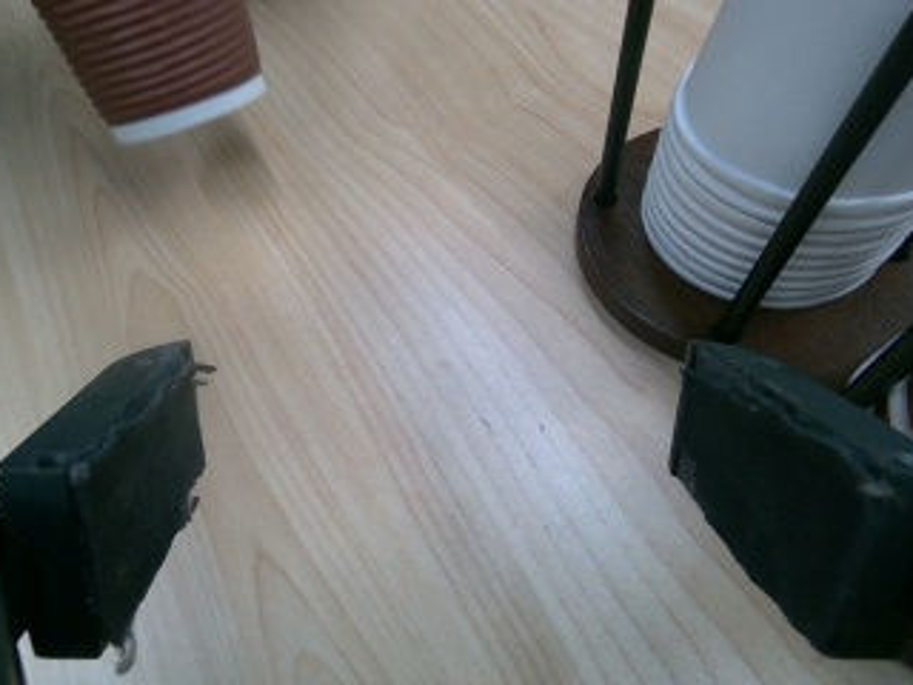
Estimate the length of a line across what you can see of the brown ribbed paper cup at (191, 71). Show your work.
True span ≈ 6.2 cm
Endpoints: (75, 71), (258, 71)
Span in the image = 258 − 75 = 183 px
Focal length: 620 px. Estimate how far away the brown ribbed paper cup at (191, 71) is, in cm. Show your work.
Depth = focal length × true span ÷ span in the image = 620 × 6.2 ÷ 183 = 21.0 cm
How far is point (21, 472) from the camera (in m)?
0.062
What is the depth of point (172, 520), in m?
0.085
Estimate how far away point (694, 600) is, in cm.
16.5
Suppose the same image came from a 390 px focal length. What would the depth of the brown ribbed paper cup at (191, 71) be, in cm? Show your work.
Depth = focal length × true span ÷ span in the image = 390 × 6.2 ÷ 183 = 13.2 cm
